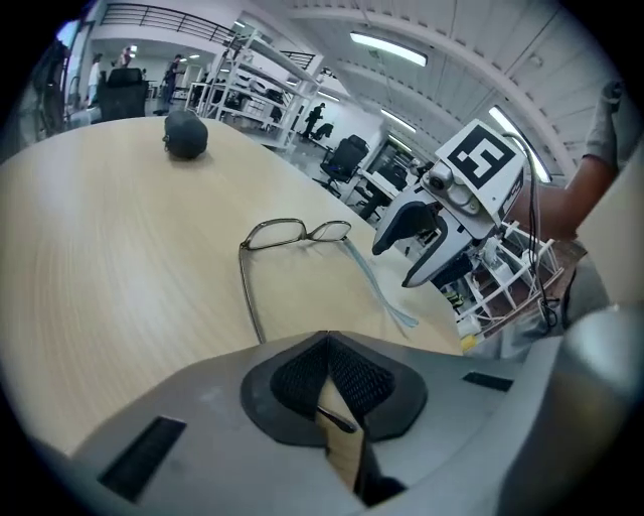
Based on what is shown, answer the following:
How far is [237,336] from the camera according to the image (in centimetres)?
9.0

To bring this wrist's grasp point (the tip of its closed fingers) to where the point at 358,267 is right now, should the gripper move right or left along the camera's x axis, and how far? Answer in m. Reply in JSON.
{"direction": "right", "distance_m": 0.040}

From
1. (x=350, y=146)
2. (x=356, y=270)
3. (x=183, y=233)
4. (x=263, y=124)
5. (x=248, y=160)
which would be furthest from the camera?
(x=263, y=124)

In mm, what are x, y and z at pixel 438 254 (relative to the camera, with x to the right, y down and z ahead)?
(121, -2, 141)

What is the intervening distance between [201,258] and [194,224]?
0.138 ft

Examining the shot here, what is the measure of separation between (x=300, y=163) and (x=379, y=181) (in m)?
2.361

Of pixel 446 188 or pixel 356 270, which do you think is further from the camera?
pixel 356 270

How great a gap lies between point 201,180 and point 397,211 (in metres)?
0.267

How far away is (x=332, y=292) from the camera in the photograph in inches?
6.34

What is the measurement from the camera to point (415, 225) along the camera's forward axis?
0.209 meters

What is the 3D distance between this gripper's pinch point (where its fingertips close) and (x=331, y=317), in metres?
0.032

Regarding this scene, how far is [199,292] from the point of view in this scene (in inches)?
3.61

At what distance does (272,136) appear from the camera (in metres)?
2.995

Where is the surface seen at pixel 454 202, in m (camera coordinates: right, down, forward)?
(0.135, -0.057, 0.126)

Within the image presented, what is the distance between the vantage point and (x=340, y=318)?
0.145m

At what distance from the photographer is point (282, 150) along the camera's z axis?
3134 millimetres

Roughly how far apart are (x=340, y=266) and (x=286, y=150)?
408.9 cm

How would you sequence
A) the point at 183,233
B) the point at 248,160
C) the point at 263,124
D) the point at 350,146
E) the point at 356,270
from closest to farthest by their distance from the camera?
the point at 183,233
the point at 356,270
the point at 248,160
the point at 350,146
the point at 263,124

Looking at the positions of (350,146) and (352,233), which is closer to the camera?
(352,233)

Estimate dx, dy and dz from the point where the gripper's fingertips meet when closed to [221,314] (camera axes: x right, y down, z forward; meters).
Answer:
(-0.082, -0.012, -0.017)

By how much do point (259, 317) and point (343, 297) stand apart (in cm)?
9.2

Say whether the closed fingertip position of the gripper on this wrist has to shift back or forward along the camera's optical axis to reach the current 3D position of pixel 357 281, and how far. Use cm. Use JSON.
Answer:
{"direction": "forward", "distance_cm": 8.4}

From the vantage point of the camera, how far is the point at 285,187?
9.81 inches

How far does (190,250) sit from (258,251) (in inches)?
2.43

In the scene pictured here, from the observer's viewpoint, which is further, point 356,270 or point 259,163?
point 259,163

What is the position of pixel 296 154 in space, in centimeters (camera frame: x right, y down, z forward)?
(-72.9, -258.2, 339.2)

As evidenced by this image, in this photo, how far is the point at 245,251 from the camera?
0.135 meters
